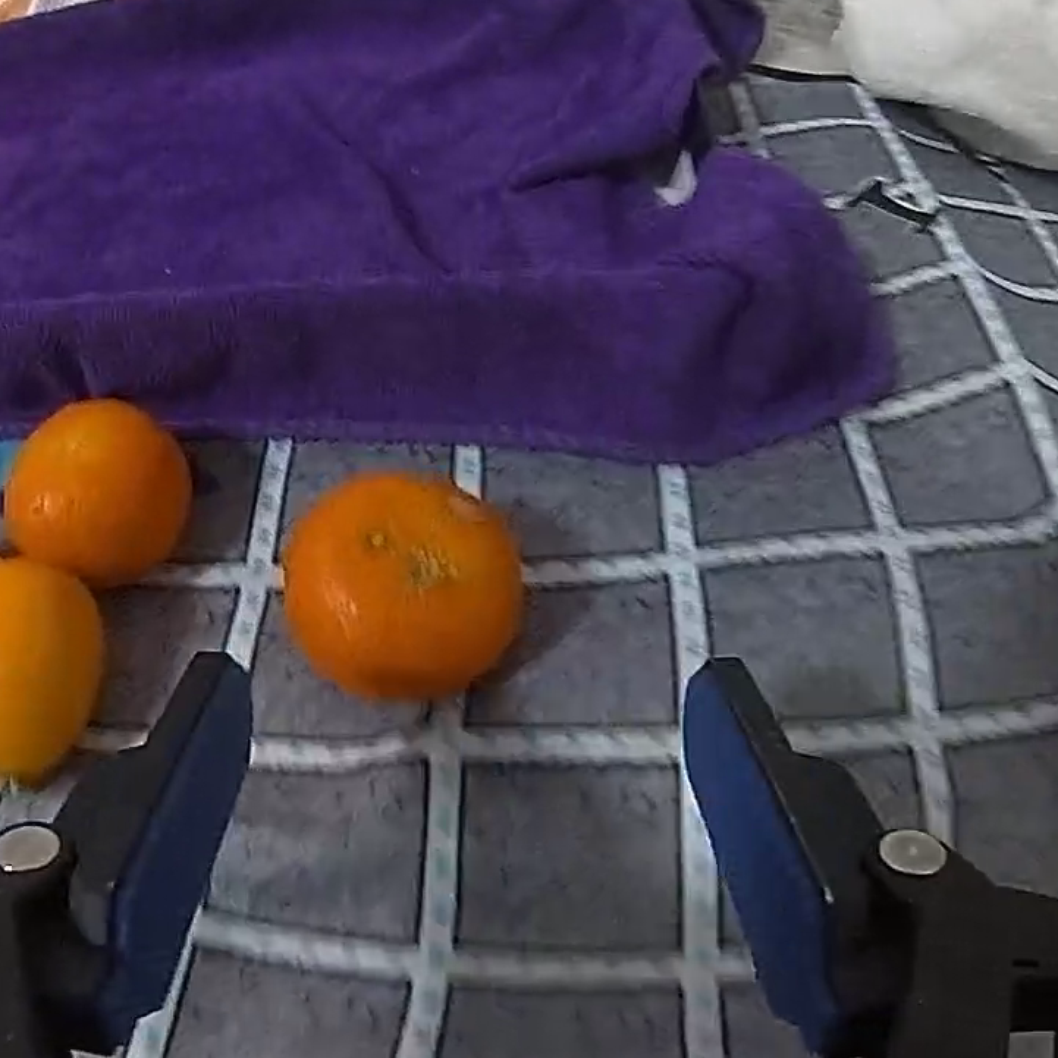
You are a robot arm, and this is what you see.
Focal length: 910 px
gripper opening for the orange at 401,573 (cm) = 4.0
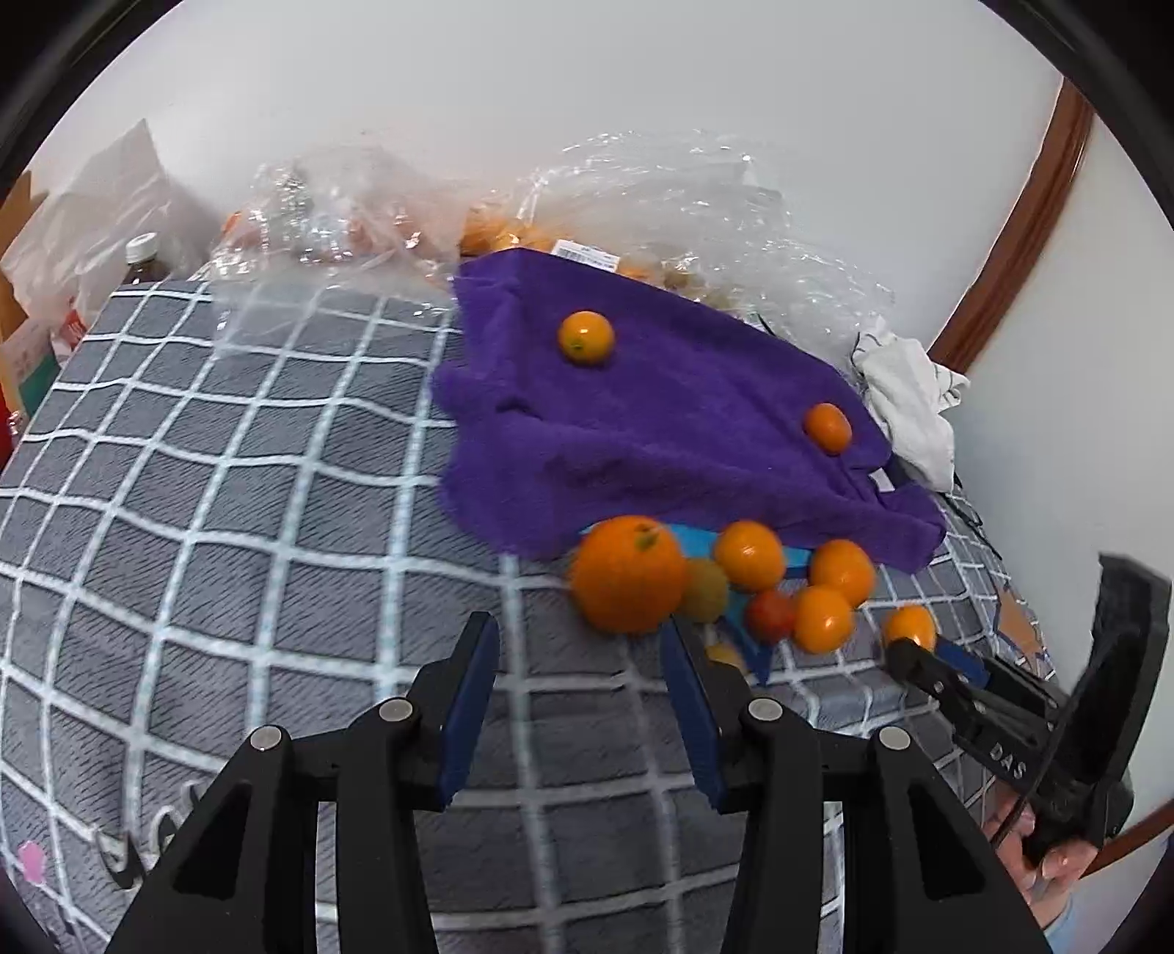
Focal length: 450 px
gripper opening for the large orange at 629,571 (cm) = 4.1
